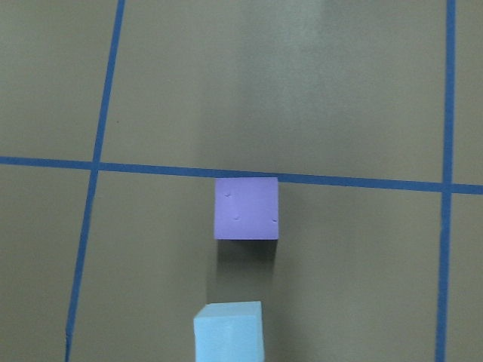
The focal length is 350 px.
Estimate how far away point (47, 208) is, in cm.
43.2
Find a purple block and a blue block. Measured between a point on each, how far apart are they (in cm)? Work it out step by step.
Purple block: pixel (245, 200), depth: about 34.7 cm
Blue block: pixel (229, 331), depth: about 29.2 cm
Gap across the image: about 10.8 cm
Depth gap = 34.7 - 29.2 = 5.5 cm
Distance = sqrt(gap across the image^2 + depth gap^2) = sqrt(10.8^2 + 5.5^2) = 12.1 cm
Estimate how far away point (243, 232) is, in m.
0.34
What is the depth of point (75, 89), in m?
0.45
